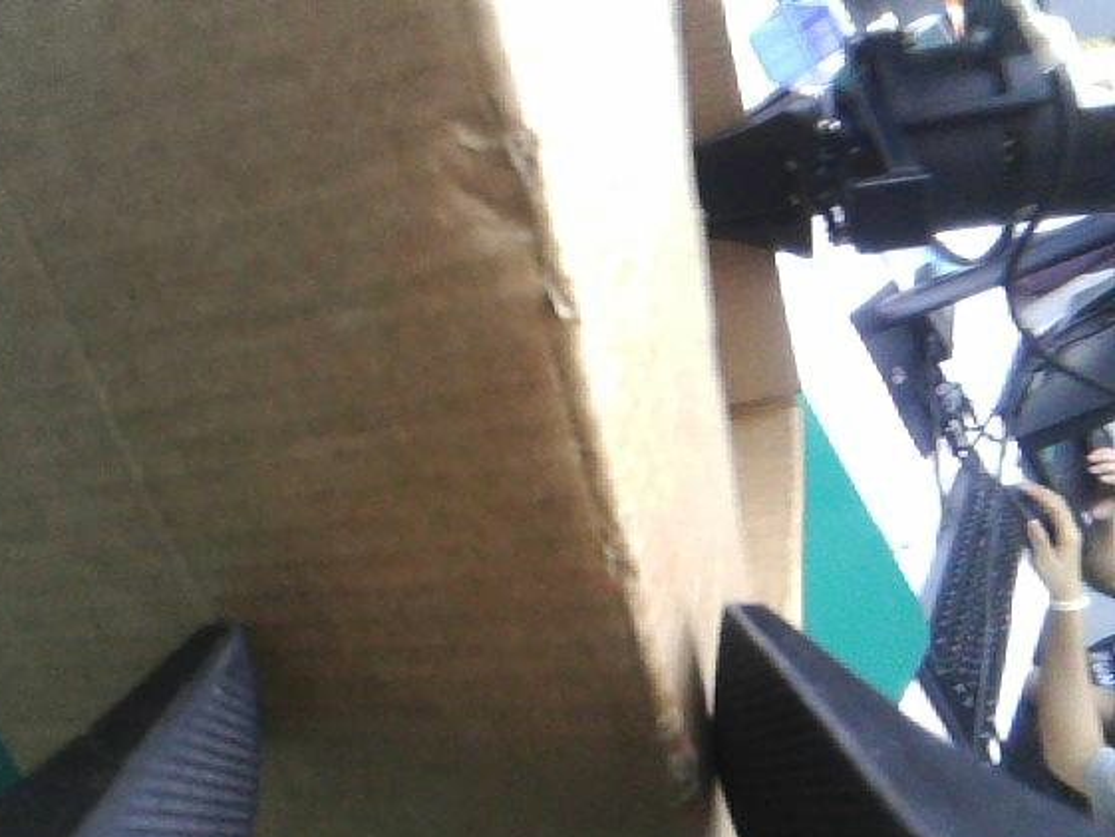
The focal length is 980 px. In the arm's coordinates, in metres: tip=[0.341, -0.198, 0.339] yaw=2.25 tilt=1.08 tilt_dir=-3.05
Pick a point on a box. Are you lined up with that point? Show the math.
Box: at (283, 358)
Where the gripper would land, going straight down: (483, 685)
Error right in the picture ≈ -0.039 m
Error up in the picture ≈ 0.025 m
Picture right, in the arm's axes = (cos(yaw), sin(yaw)) = (cos(2.25), sin(2.25)) = (-0.628, 0.778)
Picture up, in the arm's axes = (-sin(yaw), cos(yaw)) = (-0.778, -0.628)
Move = error right × picture right + error up × picture up = -0.039 × (-0.628, 0.778) + 0.025 × (-0.778, -0.628) = (0.005, -0.046) m
Target = tip + move = (0.341, -0.198) + (0.005, -0.046) = (0.346, -0.244) m
Length of the move = √(0.005² + (-0.046)²) = 0.046 m
Lined up (within 0.02 m)? 0.046 ≥ 0.02, so no
